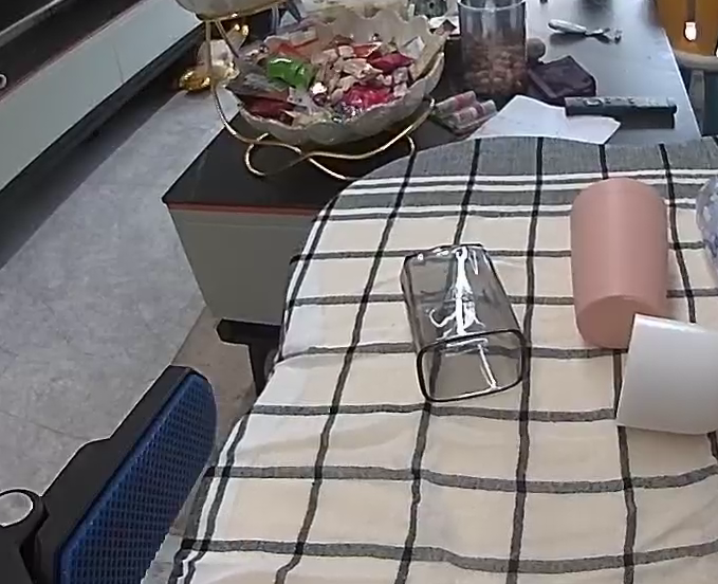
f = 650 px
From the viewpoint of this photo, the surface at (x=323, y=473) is 0.39 m away.
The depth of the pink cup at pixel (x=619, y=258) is 0.40 m.
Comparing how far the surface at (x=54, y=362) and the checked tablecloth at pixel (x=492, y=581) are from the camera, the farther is the surface at (x=54, y=362).
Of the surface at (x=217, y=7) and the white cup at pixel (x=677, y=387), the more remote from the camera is the surface at (x=217, y=7).
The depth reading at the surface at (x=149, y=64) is 2.02 m.
